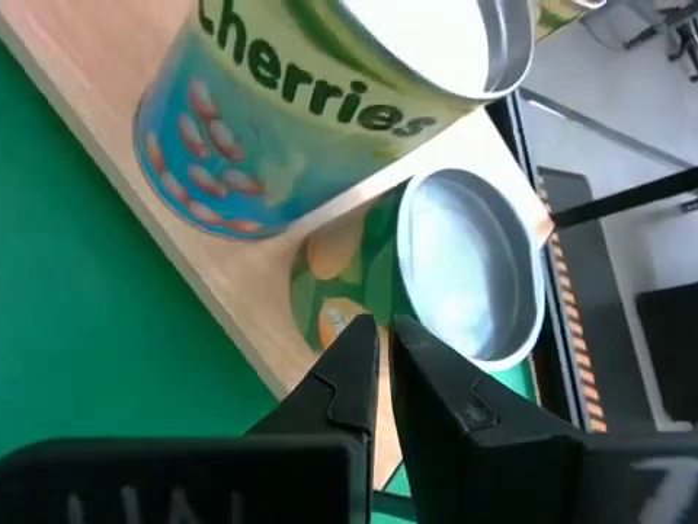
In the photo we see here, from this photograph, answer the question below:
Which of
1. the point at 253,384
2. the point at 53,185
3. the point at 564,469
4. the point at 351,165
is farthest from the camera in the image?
the point at 253,384

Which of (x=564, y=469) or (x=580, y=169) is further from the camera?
(x=580, y=169)

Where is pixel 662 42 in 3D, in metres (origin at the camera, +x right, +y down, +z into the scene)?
(2.372, -1.656, 3.566)

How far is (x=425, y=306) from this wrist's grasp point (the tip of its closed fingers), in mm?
24

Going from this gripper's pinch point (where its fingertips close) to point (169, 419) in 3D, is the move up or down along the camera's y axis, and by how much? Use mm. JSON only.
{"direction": "down", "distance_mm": 40}

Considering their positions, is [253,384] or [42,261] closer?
[42,261]

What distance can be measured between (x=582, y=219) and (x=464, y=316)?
0.172 metres

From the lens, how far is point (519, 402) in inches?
2.63

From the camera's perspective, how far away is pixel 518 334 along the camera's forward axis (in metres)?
0.145

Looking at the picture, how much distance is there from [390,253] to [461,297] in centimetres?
3.0

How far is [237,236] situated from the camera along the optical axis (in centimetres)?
15.4

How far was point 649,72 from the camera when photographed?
3.224 meters

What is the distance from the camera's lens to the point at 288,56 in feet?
0.276

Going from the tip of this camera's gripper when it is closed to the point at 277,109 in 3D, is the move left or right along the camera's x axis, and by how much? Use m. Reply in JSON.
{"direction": "left", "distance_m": 0.024}

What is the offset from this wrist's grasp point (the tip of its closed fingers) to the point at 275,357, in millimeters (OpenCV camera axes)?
(-34, 13, 48)

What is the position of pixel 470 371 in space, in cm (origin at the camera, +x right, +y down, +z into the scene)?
(2.0, 1.8, 7.7)

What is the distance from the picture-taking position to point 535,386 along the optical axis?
0.311 meters

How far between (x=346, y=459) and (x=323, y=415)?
0.093 feet

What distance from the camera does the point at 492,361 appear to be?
13.4cm

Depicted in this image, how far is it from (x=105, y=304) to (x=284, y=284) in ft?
0.219

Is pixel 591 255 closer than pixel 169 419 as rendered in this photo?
No

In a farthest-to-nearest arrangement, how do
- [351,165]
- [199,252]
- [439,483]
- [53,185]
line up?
[53,185]
[199,252]
[351,165]
[439,483]

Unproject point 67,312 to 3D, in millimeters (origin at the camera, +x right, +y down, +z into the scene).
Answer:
(-98, 17, 165)

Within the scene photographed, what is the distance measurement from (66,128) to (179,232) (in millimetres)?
75

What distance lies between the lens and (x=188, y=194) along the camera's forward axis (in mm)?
134

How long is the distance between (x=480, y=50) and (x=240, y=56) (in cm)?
5.0

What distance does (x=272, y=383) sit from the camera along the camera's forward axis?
15.9 centimetres
